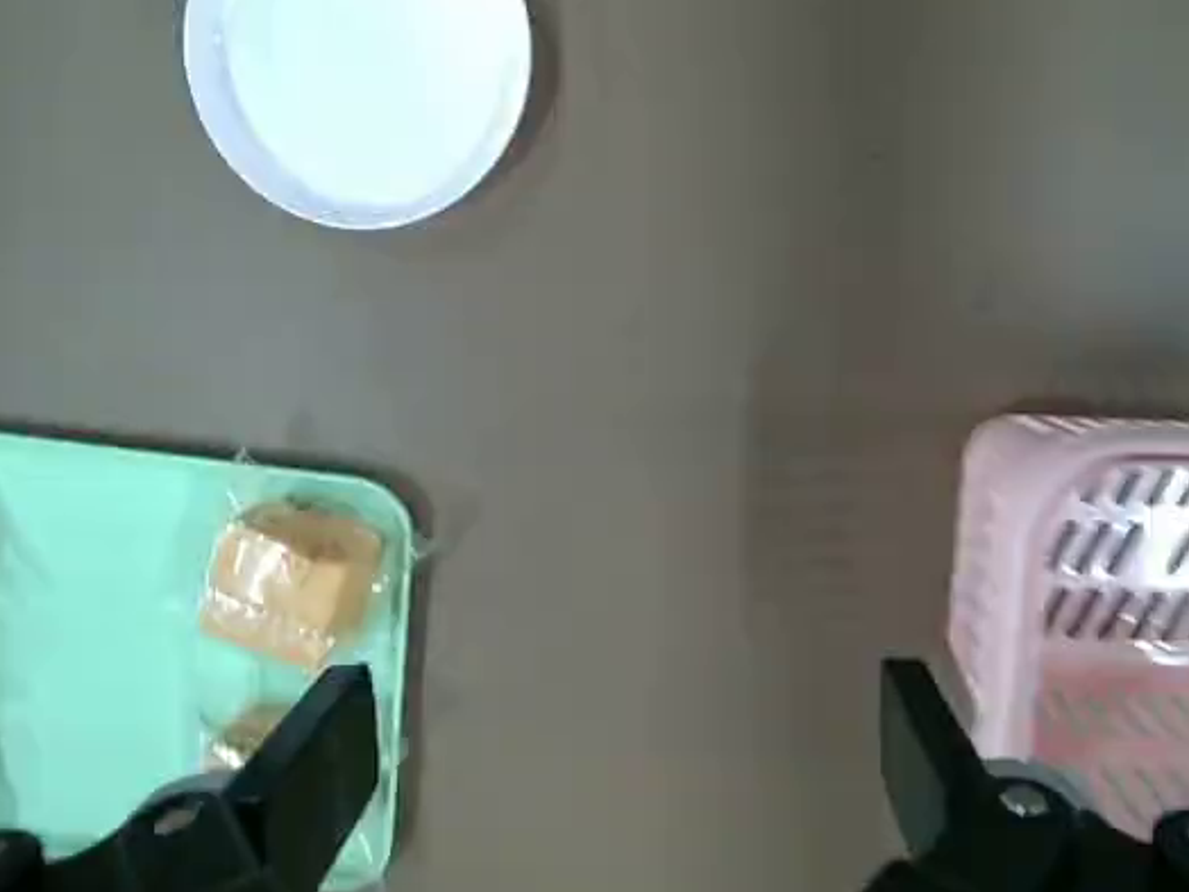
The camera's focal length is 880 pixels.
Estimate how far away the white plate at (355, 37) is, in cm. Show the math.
Real size ≈ 18.6 cm
Opposite edges: (184, 46), (529, 46)
Apparent size = 529 − 184 = 345 px
Distance = focal length × real size ÷ apparent size = 880 × 18.6 ÷ 345 = 47.4 cm
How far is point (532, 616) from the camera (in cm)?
52.2
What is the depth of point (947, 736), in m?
0.112
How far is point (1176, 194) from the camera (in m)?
0.473
